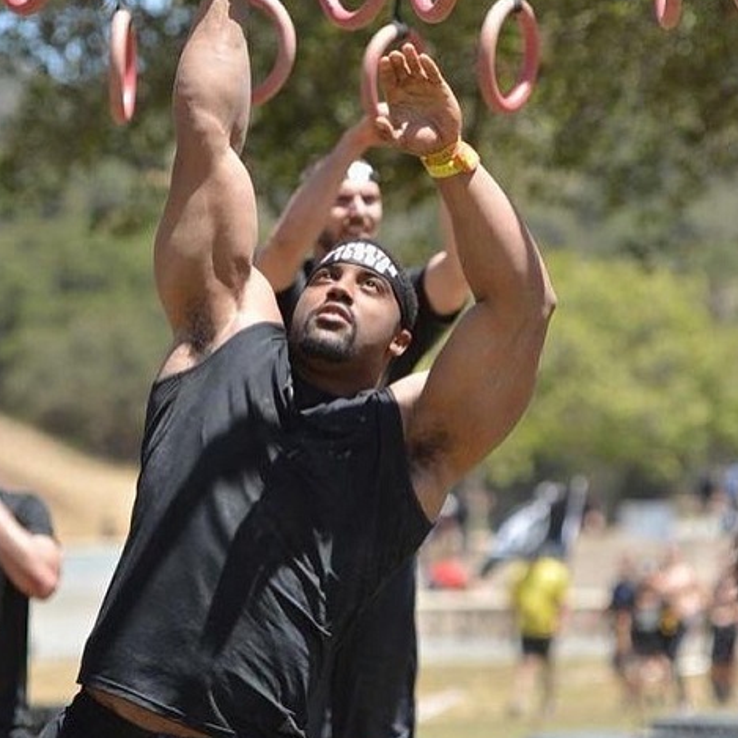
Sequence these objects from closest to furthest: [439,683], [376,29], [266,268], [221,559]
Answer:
1. [221,559]
2. [266,268]
3. [376,29]
4. [439,683]

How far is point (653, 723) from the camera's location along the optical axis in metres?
20.8

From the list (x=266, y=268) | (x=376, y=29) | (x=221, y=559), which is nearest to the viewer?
(x=221, y=559)

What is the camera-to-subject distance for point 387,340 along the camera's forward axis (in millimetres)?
8932

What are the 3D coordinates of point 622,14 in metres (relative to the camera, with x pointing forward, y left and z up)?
(20.68, -1.21, 1.69)

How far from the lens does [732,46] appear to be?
69.1 ft

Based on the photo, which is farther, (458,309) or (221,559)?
(458,309)

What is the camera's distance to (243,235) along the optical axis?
29.3ft

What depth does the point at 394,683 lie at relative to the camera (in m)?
12.9

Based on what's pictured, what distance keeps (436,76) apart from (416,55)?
6 centimetres

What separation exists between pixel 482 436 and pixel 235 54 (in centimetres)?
104

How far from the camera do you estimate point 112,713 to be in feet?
27.9

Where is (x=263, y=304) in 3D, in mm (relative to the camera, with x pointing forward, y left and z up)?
(9071, 220, 135)

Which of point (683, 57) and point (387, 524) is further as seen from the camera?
point (683, 57)

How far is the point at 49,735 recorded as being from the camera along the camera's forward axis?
8.67m

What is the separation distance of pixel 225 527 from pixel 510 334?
726 mm

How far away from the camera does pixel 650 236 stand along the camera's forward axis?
30.7 meters

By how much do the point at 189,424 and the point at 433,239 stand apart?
71.1 feet

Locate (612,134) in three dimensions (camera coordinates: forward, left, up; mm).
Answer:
(27302, -1534, 1475)

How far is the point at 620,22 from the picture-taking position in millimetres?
21416

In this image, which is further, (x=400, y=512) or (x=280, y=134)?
(x=280, y=134)

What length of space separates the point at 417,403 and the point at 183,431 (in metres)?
0.51

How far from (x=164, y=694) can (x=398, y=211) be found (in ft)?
54.7
